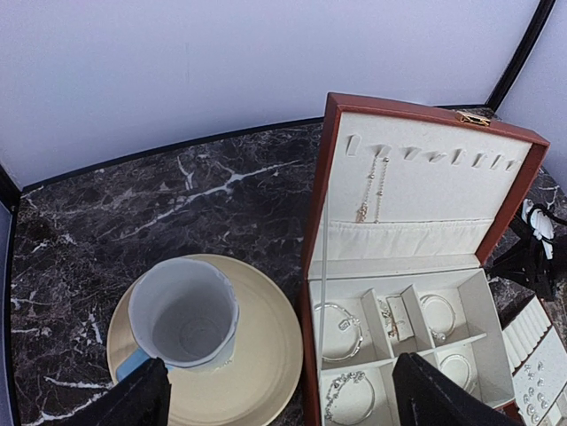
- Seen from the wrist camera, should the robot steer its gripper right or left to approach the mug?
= left
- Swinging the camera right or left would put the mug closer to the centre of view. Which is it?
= left
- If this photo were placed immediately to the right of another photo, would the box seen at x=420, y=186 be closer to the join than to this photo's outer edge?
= no
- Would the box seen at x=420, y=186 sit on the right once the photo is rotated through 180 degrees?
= no
